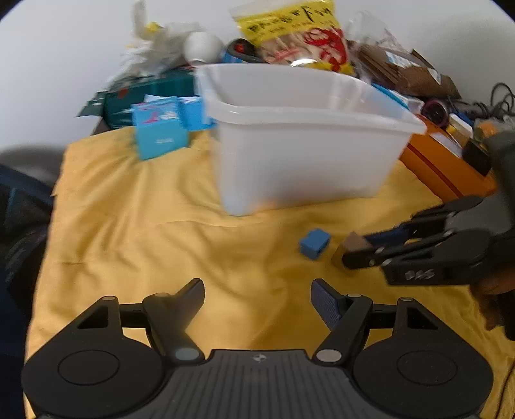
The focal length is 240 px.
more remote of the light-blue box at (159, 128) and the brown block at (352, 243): light-blue box
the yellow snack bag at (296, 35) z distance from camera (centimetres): 42.0
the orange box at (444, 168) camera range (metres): 0.333
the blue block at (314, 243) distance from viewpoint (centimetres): 24.5
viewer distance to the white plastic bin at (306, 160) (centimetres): 23.8
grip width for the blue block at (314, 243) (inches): 1.0
